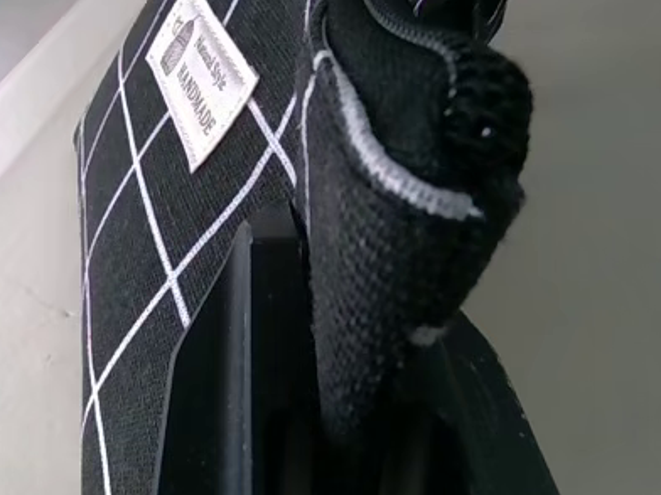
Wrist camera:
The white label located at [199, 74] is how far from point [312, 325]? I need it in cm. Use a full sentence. Between point [312, 325] and the white label located at [199, 74], the distance is 10.0cm.
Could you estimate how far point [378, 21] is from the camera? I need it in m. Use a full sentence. Point [378, 21] is at a depth of 0.070m.
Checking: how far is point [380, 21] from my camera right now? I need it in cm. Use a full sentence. The z-distance from the camera to point [380, 21] is 7.0cm.
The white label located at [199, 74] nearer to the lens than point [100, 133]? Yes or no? Yes.
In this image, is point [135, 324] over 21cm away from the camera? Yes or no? No.
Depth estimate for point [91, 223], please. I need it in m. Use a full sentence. Point [91, 223] has a depth from the camera of 0.178m.
